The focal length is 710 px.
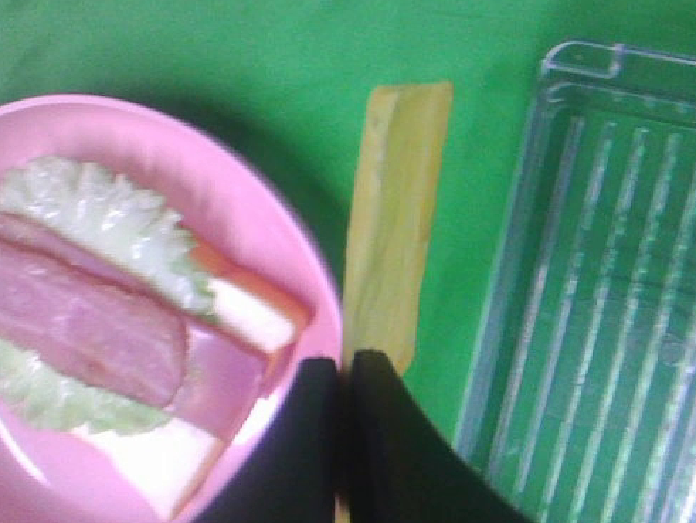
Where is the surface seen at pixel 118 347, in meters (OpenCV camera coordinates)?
(-0.088, 0.033, 0.274)

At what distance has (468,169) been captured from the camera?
268 millimetres

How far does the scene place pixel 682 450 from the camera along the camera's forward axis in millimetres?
272

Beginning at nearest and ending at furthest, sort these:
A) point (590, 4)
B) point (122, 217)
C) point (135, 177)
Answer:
point (590, 4)
point (122, 217)
point (135, 177)

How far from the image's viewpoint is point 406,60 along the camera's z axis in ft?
0.87

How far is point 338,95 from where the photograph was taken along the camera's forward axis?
273 mm

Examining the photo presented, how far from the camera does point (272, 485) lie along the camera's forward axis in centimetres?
8.0

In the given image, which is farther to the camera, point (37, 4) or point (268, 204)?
point (37, 4)

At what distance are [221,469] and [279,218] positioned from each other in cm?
11.9

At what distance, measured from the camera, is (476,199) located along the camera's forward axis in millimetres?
270

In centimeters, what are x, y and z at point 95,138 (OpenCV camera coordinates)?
(-10.3, -5.0, 28.6)

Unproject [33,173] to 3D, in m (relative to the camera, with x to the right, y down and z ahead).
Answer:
(-0.122, -0.034, 0.273)

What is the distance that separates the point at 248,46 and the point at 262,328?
0.11m

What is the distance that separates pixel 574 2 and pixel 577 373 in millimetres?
137

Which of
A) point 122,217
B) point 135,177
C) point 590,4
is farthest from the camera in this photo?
point 135,177

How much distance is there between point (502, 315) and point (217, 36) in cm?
15.7

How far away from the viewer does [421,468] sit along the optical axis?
0.08m

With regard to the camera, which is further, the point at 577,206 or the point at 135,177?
the point at 135,177

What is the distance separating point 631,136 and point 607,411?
10.3 cm

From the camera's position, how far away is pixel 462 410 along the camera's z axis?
28.7 cm

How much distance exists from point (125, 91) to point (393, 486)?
0.25m

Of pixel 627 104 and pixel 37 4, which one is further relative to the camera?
pixel 37 4

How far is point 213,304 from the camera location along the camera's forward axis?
10.63 inches
